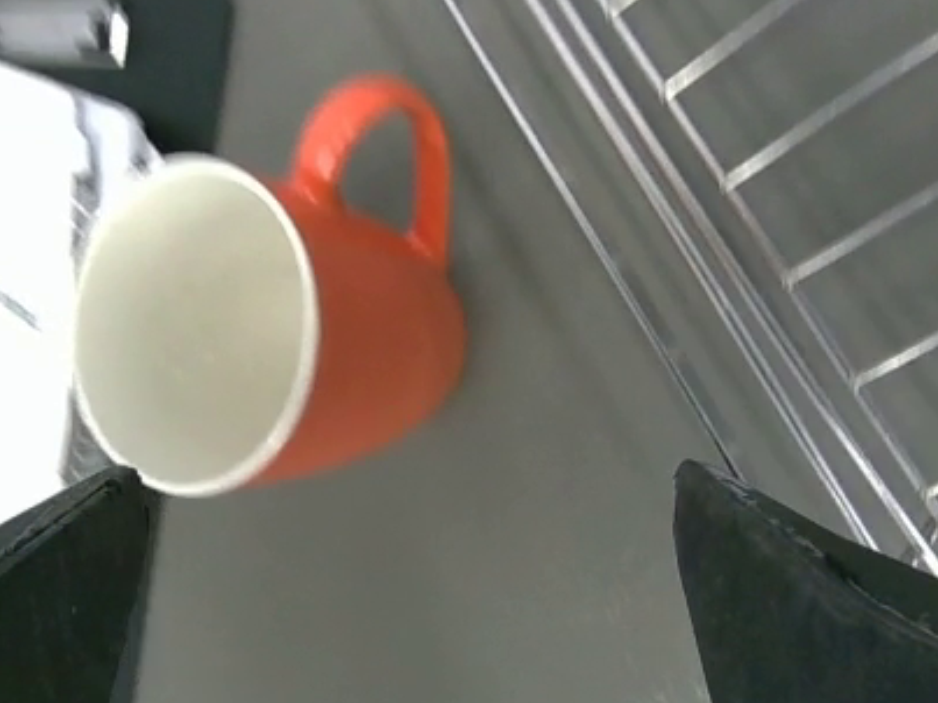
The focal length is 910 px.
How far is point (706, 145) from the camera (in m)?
0.259
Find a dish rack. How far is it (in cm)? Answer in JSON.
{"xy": [841, 31], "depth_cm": 24.1}
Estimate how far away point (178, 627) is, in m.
0.360
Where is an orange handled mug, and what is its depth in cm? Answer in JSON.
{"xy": [266, 334], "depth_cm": 30.1}
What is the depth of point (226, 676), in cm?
34.7
